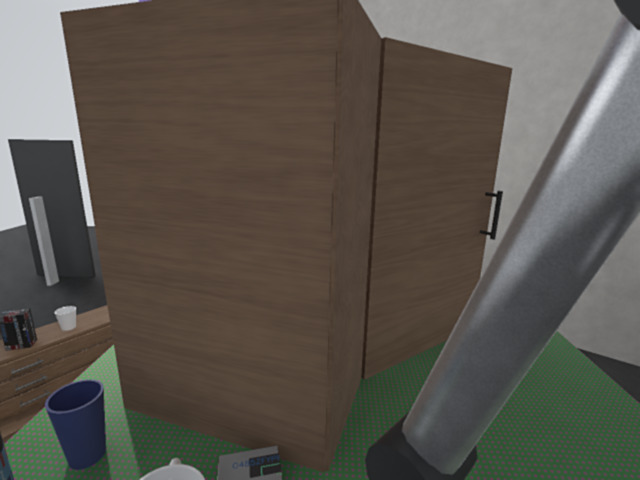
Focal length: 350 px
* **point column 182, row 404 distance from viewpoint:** 54.9 cm
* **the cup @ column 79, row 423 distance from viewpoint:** 46.3 cm
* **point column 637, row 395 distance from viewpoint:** 197.6 cm
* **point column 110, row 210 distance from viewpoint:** 49.4 cm
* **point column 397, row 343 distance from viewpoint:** 71.0 cm
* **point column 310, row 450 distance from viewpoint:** 48.7 cm
